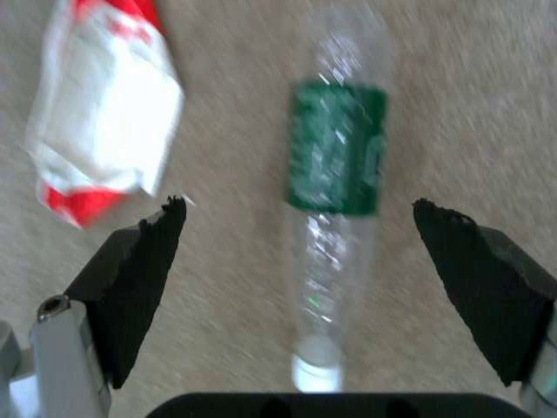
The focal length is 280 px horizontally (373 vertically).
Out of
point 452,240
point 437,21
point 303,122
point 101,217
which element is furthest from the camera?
point 101,217

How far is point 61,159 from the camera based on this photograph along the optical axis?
0.199 m

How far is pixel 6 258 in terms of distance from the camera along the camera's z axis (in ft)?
0.829

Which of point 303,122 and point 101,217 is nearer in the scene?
point 303,122

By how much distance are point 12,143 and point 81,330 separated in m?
0.272

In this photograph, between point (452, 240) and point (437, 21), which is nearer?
point (452, 240)

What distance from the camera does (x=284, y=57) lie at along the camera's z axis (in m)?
0.208

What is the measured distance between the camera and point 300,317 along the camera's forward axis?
209mm

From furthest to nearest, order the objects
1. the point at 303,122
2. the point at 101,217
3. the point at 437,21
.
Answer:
the point at 101,217 > the point at 437,21 > the point at 303,122

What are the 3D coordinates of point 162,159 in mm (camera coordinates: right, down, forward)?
(-93, -31, 223)

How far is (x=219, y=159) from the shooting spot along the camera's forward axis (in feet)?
0.719

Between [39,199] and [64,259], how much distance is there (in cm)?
4.6

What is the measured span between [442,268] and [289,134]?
131 mm

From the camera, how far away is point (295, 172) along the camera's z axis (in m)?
0.162

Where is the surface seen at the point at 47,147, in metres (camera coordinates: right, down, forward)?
(-0.165, -0.034, 0.198)

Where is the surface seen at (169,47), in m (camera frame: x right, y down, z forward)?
(-0.087, -0.096, 0.219)

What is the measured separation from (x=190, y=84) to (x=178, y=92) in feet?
0.033

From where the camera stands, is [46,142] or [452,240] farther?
[46,142]

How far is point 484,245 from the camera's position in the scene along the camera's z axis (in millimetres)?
88

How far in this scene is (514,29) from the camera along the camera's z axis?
0.185m

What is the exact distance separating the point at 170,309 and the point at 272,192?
0.112 meters

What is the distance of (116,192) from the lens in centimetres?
21.5

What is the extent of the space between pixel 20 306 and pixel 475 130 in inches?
15.27
